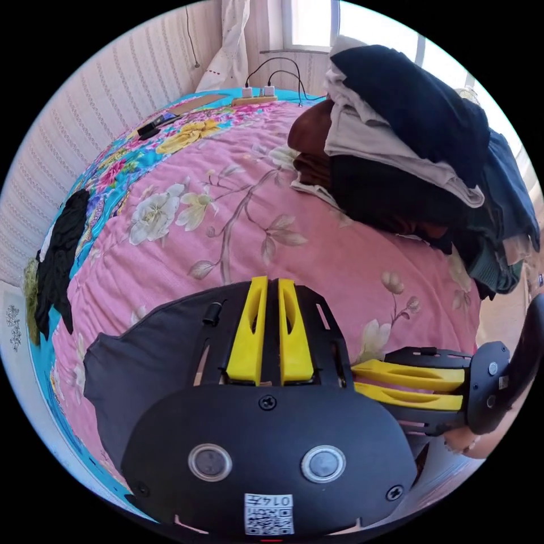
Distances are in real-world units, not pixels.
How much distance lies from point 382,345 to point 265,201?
0.794 feet

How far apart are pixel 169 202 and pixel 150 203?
5.0 centimetres

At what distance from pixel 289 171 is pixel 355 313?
23.7 cm

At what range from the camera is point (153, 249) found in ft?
0.644

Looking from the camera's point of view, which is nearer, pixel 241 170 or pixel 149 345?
pixel 149 345

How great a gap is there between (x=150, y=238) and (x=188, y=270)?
0.099 m

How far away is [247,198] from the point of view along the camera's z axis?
21.7cm

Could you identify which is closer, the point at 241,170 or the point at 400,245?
the point at 400,245

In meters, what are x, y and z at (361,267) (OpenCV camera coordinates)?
(0.109, -0.014, 0.182)

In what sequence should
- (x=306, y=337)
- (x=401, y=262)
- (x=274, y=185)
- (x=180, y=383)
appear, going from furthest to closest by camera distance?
(x=274, y=185), (x=401, y=262), (x=180, y=383), (x=306, y=337)

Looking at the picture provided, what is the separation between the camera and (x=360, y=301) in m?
0.169

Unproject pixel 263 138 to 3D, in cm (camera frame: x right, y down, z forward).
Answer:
(-2.4, -31.4, 27.7)

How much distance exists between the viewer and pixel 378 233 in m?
0.194

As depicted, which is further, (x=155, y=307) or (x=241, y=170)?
(x=241, y=170)

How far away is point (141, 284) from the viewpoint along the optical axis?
0.182 metres

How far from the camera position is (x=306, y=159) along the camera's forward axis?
0.210m

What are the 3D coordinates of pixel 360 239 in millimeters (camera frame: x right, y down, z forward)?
(115, -51, 193)

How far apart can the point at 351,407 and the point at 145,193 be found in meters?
0.412

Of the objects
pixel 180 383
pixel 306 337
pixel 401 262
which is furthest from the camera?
pixel 401 262

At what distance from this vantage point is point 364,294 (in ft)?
0.561

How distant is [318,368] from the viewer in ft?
0.204

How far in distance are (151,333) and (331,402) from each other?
216 millimetres

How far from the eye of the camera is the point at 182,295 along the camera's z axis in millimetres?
181
